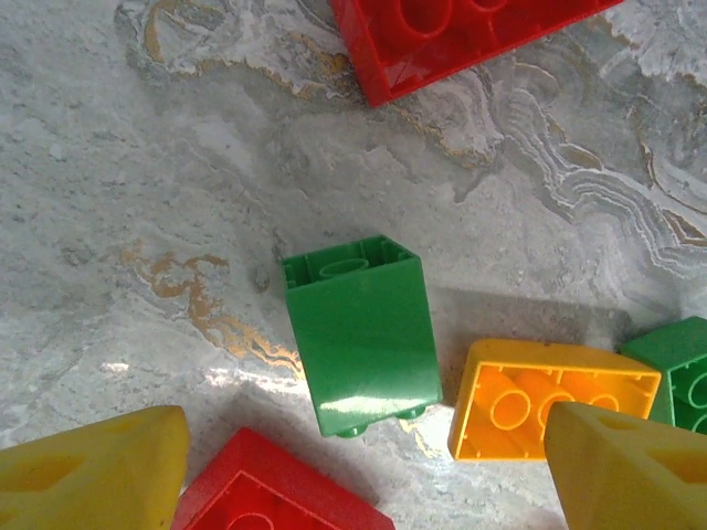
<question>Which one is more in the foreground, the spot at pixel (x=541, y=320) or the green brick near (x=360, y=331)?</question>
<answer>the green brick near (x=360, y=331)</answer>
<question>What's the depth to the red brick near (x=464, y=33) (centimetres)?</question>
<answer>10.2 cm</answer>
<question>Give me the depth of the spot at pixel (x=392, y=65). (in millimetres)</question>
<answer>110 mm</answer>
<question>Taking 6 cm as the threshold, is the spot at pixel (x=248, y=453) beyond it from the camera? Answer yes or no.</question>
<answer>yes</answer>
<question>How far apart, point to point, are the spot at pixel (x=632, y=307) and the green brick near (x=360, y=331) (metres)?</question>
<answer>0.111 m</answer>
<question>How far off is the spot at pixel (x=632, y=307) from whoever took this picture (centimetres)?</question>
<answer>15.3 cm</answer>
